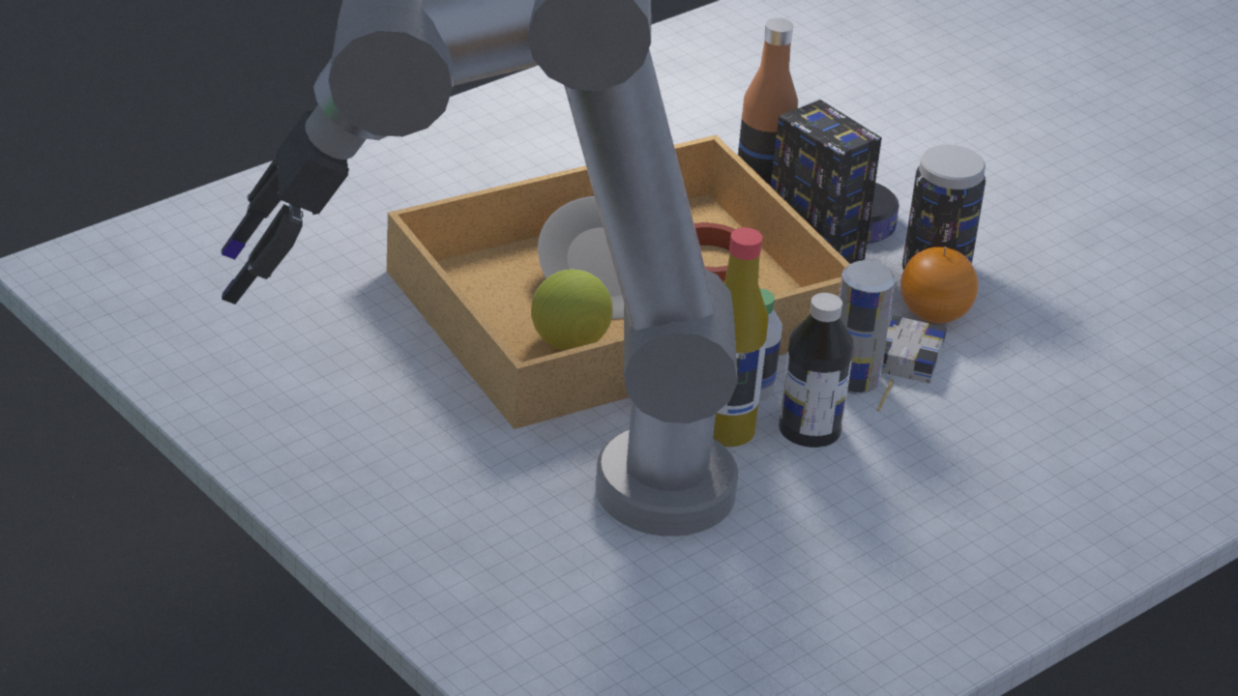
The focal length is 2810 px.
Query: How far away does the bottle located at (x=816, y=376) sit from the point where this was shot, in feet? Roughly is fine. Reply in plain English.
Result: The distance between the camera and the bottle located at (x=816, y=376) comes out to 9 ft.
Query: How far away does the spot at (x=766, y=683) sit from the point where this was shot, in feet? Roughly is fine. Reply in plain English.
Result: The distance between the camera and the spot at (x=766, y=683) comes out to 8 ft.
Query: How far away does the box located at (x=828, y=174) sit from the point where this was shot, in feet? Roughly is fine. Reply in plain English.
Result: The distance between the camera and the box located at (x=828, y=174) comes out to 10 ft.
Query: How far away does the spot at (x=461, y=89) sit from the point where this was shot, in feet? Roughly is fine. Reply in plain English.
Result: The distance between the camera and the spot at (x=461, y=89) comes out to 16 ft.
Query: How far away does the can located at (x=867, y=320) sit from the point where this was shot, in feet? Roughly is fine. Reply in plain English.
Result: The distance between the camera and the can located at (x=867, y=320) comes out to 9 ft.
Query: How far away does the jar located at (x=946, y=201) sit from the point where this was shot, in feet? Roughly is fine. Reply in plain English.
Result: The distance between the camera and the jar located at (x=946, y=201) comes out to 10 ft.
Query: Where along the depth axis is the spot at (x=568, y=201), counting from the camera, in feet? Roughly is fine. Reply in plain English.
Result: Looking through the camera, the spot at (x=568, y=201) is about 10 ft away.
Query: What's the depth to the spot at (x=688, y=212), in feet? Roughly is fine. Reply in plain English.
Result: The estimated depth of the spot at (x=688, y=212) from the camera is 8 ft.
